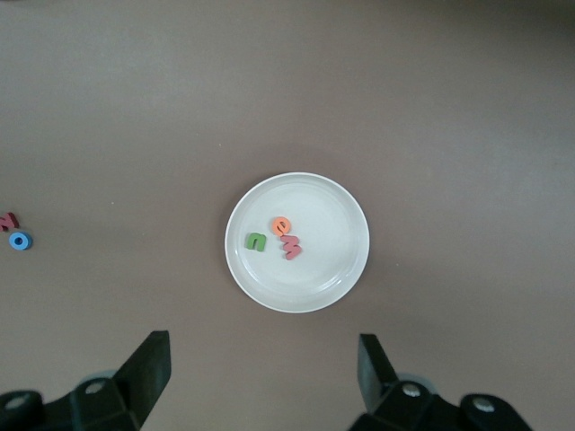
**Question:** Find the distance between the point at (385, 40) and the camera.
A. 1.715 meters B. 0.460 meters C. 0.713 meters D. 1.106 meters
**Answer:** B.

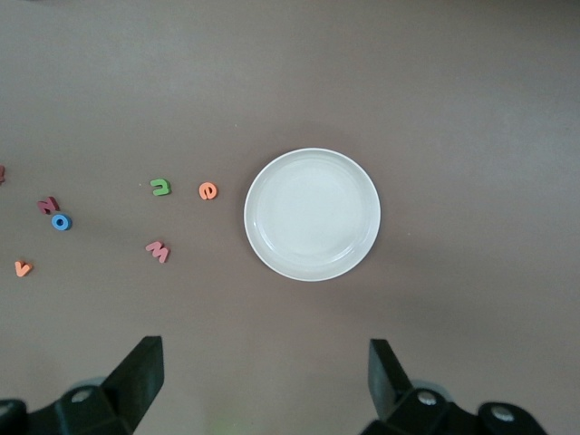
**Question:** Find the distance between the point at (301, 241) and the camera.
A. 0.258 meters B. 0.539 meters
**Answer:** B.

